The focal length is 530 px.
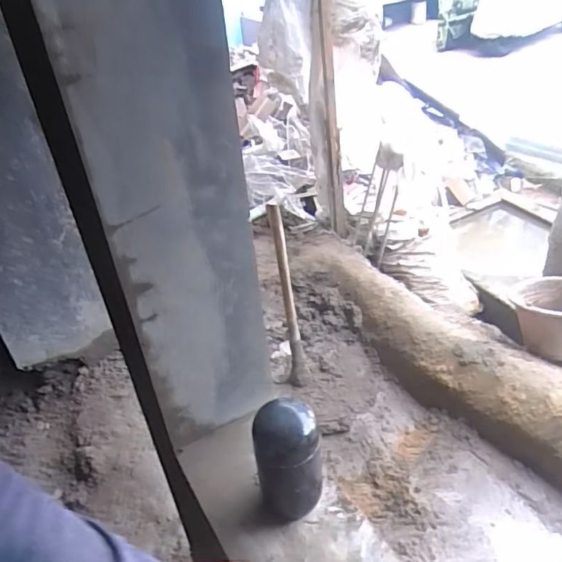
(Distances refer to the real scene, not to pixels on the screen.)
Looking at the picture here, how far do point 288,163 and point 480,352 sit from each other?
1295 mm

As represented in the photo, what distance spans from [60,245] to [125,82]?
1242mm

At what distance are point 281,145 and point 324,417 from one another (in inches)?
56.23

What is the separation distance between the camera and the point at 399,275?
2.363 m

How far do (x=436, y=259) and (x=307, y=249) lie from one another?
0.572 m

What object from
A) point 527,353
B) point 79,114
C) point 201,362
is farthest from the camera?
point 527,353

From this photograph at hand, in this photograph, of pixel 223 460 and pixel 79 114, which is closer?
pixel 79 114

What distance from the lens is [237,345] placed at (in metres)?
0.601

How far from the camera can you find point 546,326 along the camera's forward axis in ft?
5.323

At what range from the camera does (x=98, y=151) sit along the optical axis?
0.417 metres

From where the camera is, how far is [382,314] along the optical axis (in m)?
1.891

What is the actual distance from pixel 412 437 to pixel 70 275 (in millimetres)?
1160

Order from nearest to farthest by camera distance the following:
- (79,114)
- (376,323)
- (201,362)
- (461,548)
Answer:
1. (79,114)
2. (201,362)
3. (461,548)
4. (376,323)

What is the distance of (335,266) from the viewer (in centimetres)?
208.7

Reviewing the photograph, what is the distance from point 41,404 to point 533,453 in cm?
152.6

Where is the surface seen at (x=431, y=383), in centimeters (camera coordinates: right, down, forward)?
(48.4, 33.1, 170.3)

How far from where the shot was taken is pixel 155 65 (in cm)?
40.4

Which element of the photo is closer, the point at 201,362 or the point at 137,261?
the point at 137,261

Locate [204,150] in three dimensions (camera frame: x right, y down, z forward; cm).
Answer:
(-6.8, -11.6, 47.0)

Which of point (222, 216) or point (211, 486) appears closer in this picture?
point (222, 216)

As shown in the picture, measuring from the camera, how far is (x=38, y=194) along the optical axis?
4.710 ft

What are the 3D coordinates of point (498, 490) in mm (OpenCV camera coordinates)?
(620, 597, 1511)

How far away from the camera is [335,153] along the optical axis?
2165 millimetres
